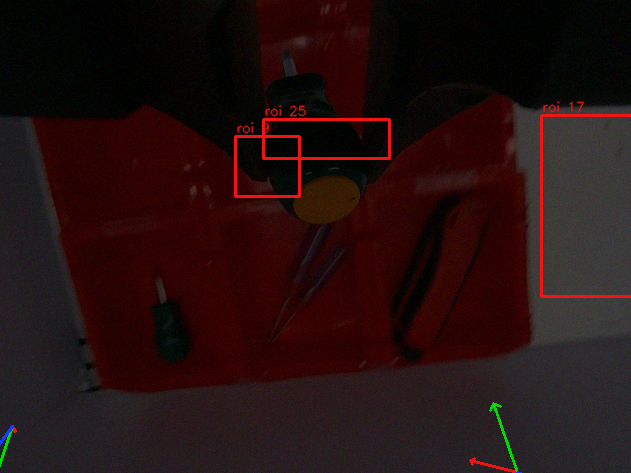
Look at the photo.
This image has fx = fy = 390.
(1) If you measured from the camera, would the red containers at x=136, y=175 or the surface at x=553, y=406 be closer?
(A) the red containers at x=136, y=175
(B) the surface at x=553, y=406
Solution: (B)
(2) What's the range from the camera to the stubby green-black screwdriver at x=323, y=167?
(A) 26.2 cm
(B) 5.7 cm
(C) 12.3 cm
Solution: (C)
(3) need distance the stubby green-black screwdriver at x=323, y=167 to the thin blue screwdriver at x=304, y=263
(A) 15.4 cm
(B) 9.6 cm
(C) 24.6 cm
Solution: (C)
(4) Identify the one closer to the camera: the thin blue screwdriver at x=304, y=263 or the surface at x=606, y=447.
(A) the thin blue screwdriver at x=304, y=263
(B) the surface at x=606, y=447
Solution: (B)
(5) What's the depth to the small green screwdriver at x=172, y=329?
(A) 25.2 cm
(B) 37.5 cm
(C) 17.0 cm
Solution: (B)
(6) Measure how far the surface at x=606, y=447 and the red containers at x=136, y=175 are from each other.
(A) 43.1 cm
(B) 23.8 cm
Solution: (A)
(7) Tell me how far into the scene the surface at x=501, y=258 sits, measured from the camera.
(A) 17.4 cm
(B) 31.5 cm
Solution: (B)
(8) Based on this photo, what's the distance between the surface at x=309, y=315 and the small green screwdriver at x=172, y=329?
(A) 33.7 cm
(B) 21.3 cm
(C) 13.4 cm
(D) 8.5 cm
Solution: (C)
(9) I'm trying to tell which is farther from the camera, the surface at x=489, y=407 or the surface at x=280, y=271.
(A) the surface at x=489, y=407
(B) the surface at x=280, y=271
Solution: (B)
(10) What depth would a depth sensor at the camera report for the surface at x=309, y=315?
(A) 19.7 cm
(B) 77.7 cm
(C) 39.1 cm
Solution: (C)
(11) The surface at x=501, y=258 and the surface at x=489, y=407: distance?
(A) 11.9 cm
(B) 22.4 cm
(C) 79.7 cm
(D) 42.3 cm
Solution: (A)
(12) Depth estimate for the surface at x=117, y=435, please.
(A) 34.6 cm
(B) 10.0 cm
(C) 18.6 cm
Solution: (A)
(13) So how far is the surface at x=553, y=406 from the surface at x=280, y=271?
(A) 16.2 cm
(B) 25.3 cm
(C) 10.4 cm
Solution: (B)
